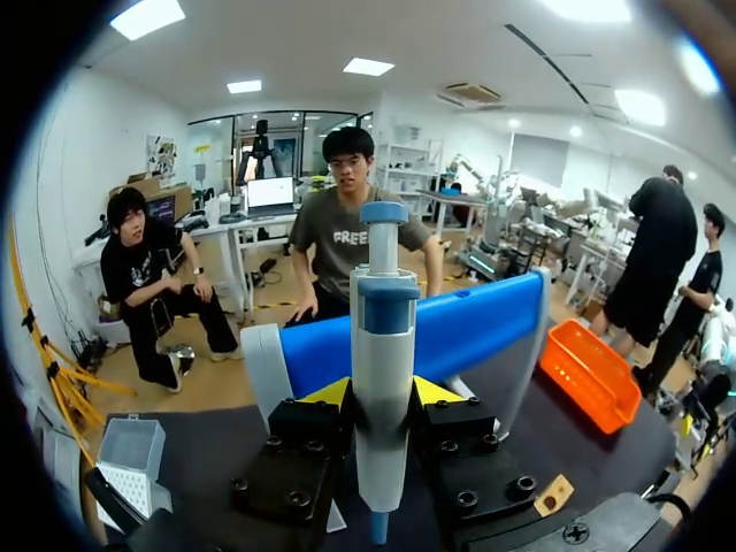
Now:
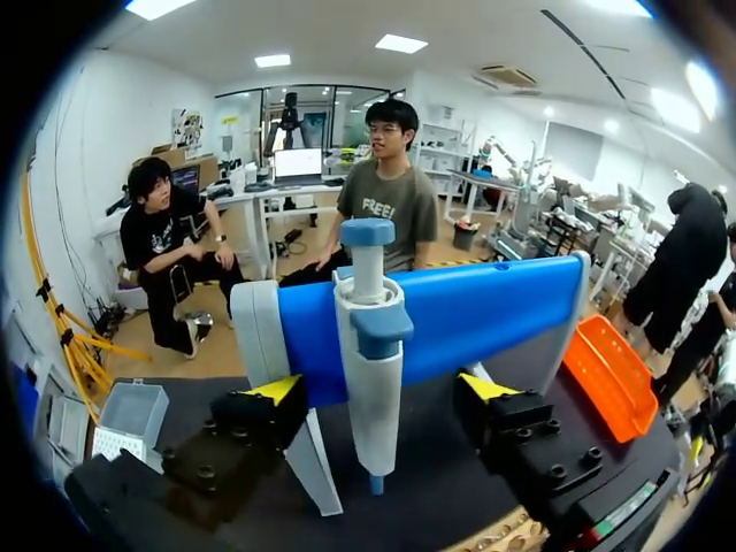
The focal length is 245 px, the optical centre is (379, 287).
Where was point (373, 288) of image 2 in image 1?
moved
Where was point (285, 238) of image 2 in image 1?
[260, 268]
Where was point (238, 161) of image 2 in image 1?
[211, 191]
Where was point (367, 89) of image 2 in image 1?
[335, 113]
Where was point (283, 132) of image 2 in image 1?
[254, 161]
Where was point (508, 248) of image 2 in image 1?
[480, 263]
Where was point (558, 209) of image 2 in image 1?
[527, 220]
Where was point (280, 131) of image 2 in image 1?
[251, 160]
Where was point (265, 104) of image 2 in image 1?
[236, 131]
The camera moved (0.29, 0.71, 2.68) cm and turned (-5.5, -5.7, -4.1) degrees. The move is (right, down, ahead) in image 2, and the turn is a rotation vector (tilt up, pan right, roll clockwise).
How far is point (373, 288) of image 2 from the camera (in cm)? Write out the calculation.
Match in image 1: it moved, so can't triangulate
Depth by eye ~ 8.4 cm
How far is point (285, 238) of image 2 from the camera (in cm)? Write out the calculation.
Match in image 1: (260, 268)
Lens distortion: too large to triangulate
Depth by eye ~ 238.8 cm
